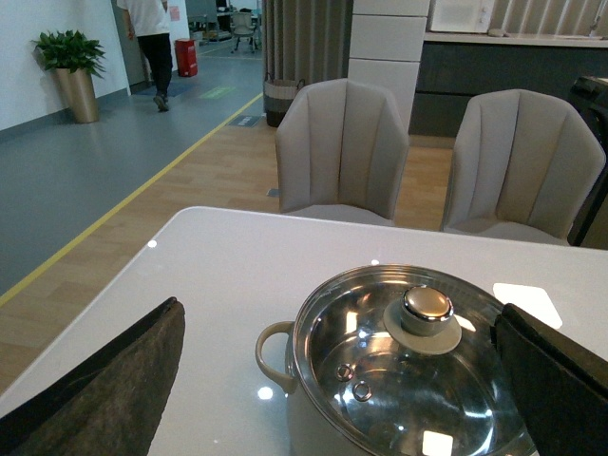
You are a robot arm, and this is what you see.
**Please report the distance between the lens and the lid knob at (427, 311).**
The distance between the lens and the lid knob at (427, 311) is 31.9 cm.

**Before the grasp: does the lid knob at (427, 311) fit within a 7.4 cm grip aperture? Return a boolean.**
True

